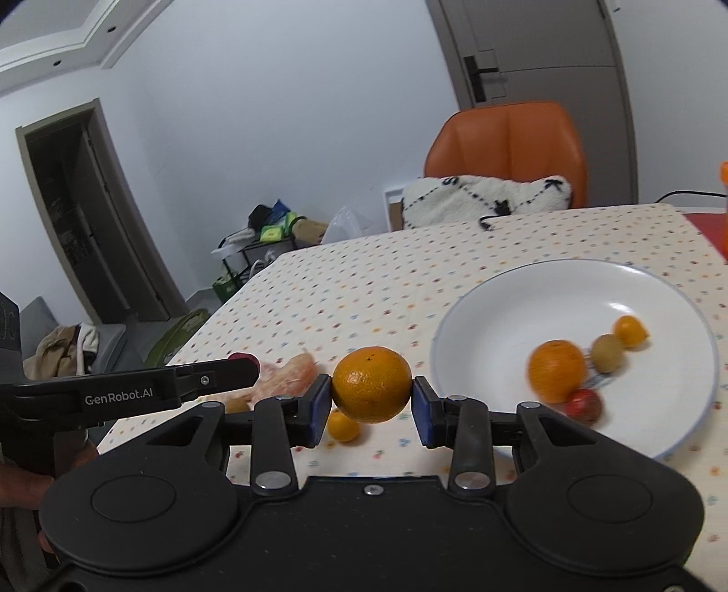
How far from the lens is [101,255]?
2522mm

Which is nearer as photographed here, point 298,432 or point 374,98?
point 298,432

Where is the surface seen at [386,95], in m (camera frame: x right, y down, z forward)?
(0.063, -1.031, 1.480)

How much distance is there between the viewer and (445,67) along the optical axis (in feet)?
4.326

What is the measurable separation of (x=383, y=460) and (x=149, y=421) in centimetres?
28.2

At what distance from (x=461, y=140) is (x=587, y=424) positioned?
0.908 m

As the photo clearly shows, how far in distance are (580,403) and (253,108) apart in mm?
2102

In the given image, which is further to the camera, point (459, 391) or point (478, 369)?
point (478, 369)

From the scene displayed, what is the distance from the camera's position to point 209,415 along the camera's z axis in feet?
0.263

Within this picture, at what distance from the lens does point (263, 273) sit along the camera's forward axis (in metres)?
0.593

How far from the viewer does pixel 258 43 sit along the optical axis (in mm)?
1434

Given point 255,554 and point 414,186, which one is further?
point 414,186

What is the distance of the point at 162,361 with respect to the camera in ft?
6.698

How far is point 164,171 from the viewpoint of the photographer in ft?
6.910

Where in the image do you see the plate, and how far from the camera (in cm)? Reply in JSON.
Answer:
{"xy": [478, 318], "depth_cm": 26.4}

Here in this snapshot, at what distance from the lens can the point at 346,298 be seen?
41.5cm

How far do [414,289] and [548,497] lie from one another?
1.117 feet

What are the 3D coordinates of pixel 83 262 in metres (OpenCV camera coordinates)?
(-3.170, -0.427, 2.667)
